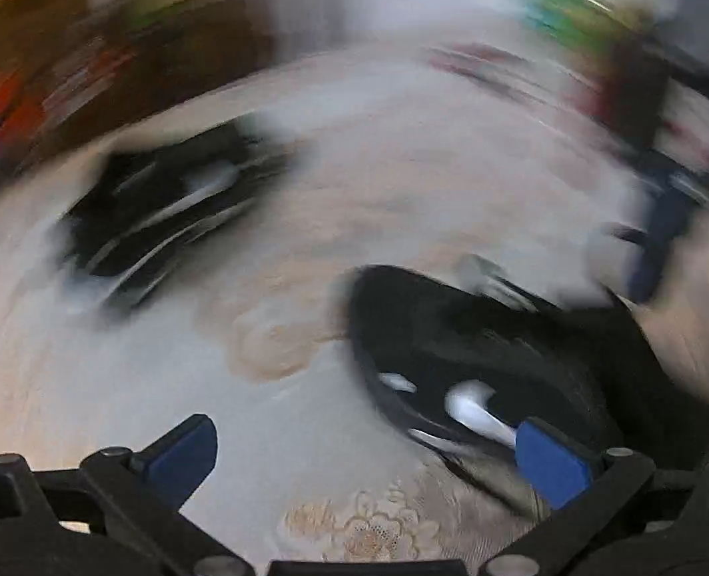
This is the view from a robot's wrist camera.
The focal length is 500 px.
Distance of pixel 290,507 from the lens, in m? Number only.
0.319
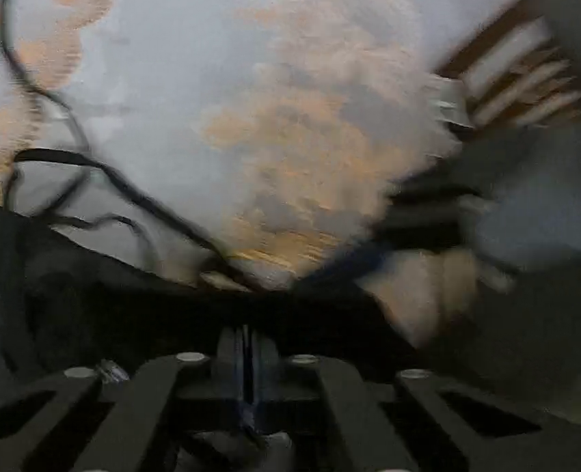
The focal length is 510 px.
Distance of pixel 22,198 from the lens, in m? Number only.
0.238
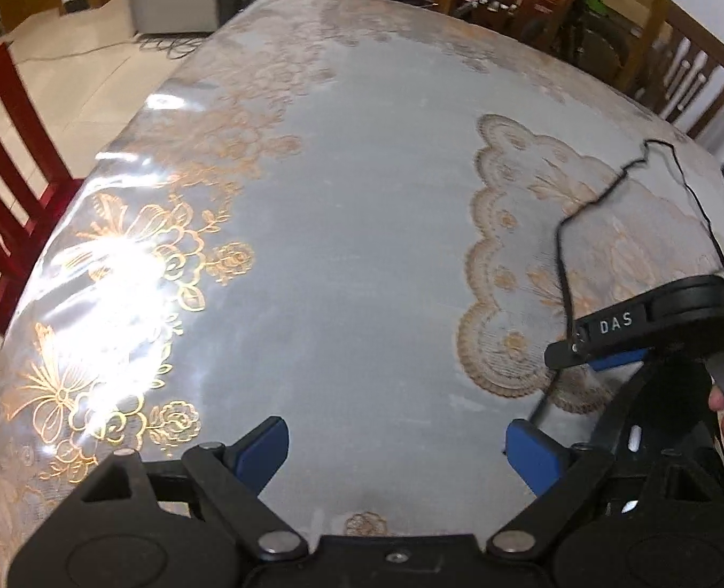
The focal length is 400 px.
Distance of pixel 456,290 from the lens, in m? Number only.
0.273
